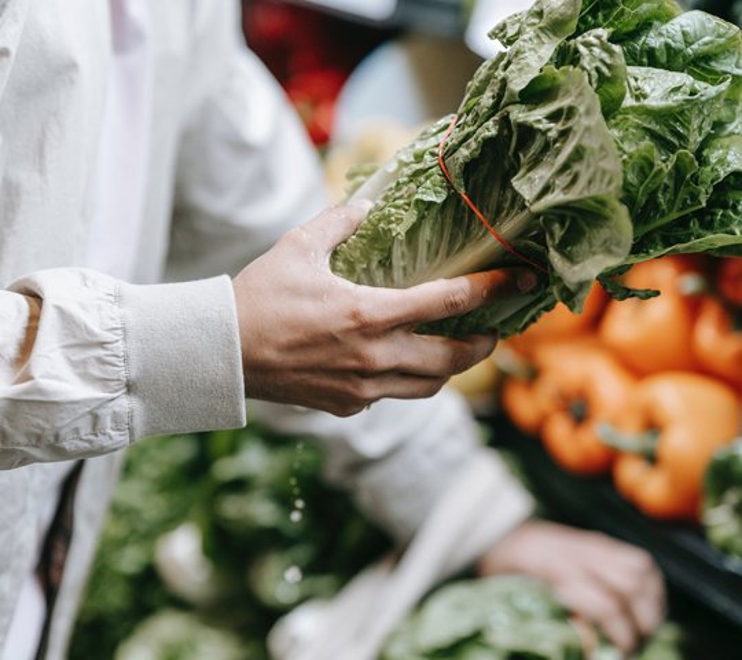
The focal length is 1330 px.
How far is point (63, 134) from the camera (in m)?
0.859
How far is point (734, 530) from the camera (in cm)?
114.7
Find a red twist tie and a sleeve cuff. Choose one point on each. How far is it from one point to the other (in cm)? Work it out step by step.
Red twist tie: at (474, 206), depth ≈ 81.2 cm
Sleeve cuff: at (183, 356), depth ≈ 77.5 cm
Difference in the image plane ≈ 19.5 cm
Depth difference = 81.2 - 77.5 = 3.7 cm
Total distance = sqrt(difference in the image plane^2 + depth difference^2) = sqrt(19.5^2 + 3.7^2) = 19.8 cm
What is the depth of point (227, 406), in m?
0.789
